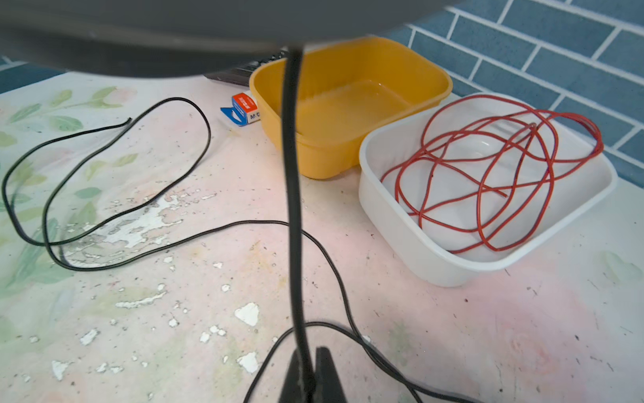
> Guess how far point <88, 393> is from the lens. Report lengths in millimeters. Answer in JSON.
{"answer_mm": 183}
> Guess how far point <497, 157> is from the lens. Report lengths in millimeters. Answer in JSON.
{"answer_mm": 263}
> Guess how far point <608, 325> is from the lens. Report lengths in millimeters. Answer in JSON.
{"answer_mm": 256}
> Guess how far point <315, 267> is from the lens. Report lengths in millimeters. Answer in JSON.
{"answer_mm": 258}
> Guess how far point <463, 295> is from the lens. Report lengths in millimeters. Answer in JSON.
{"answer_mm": 258}
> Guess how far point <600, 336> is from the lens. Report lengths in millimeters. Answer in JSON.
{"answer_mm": 249}
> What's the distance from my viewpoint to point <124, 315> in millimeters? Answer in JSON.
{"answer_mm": 215}
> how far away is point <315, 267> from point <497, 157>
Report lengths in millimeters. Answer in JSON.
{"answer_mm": 198}
